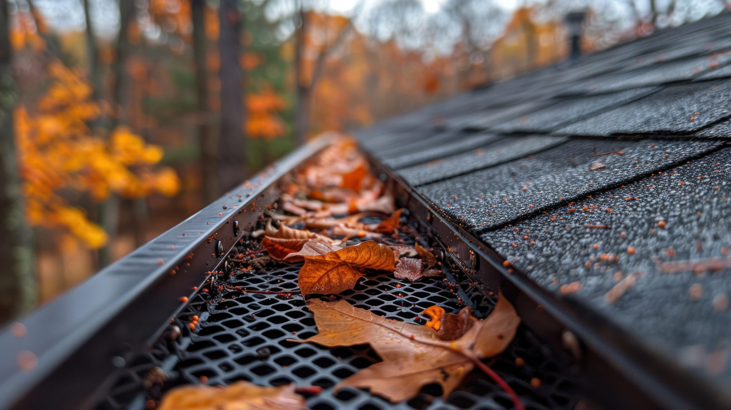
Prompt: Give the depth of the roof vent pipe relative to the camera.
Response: 2.92 m

